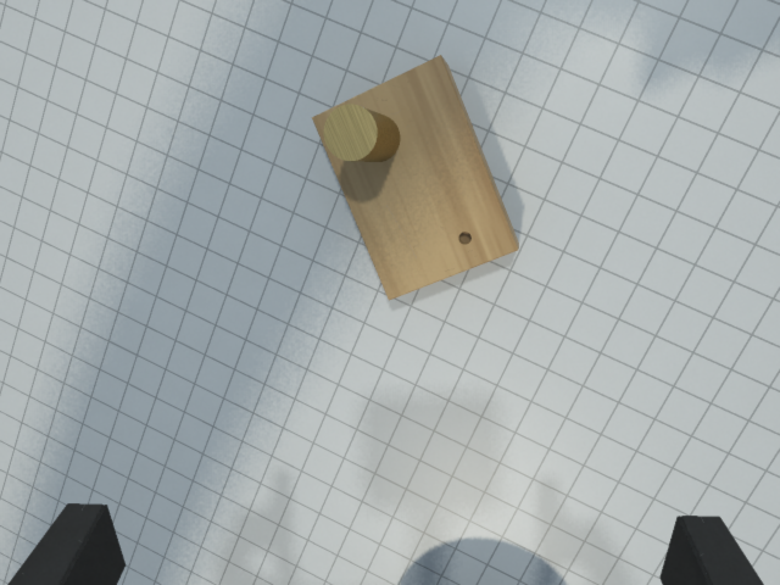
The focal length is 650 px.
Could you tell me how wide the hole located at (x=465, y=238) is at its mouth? about 0.5 cm
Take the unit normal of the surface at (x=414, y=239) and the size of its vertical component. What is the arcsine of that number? about 90°
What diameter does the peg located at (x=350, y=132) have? about 1.8 cm
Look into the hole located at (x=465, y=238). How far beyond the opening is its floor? about 0.6 cm
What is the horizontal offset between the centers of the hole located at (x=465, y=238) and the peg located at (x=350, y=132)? about 5.2 cm
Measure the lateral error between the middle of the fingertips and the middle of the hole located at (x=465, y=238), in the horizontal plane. about 4.2 cm
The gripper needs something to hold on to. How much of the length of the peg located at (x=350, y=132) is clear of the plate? about 4.1 cm
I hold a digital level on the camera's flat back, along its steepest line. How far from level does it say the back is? about 16°
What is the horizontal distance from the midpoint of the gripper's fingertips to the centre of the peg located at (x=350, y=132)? about 8.8 cm
